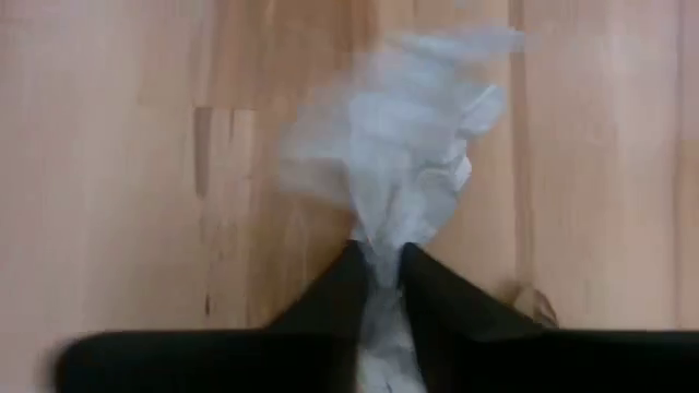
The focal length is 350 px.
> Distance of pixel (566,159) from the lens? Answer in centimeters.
roughly 12.3 centimeters
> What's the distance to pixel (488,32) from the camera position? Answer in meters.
roughly 0.123 meters
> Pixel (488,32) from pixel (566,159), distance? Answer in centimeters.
roughly 5.2 centimeters
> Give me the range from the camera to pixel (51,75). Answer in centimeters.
roughly 9.7 centimeters
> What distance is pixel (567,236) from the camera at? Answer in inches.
roughly 4.8 inches
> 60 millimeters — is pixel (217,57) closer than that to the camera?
no
